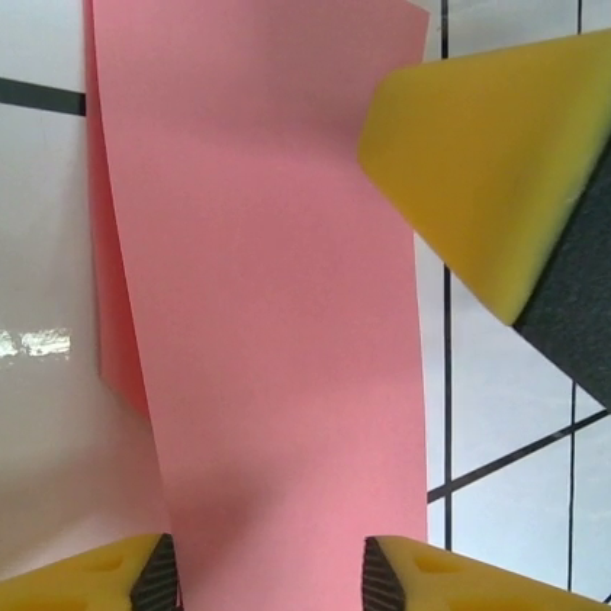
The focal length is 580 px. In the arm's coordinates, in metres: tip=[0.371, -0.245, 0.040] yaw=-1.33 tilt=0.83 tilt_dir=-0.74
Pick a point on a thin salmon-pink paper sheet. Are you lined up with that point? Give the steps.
Thin salmon-pink paper sheet: pixel (266, 260)
Going straight down, the gripper lands at: (171, 517)
Gap right in the image: about 0.025 m
Gap up in the image: about 0.054 m
Image right, in the arm's axes = (cos(yaw), sin(yaw)) = (cos(-1.33), sin(-1.33)) = (0.238, -0.971)
Image up, in the arm's axes = (-sin(yaw), cos(yaw)) = (0.971, 0.238)
Move = gap right * image right + gap up * image up = 0.025 * (0.238, -0.971) + 0.054 * (0.971, 0.238) = (0.058, -0.011) m
New position = tip + move = (0.371, -0.245) + (0.058, -0.011) = (0.429, -0.256) m
Distance to move = sqrt(0.058^2 + (-0.011)^2) = 0.059 m
Lined up (within 0.02 m)? 0.059 >= 0.02, so no
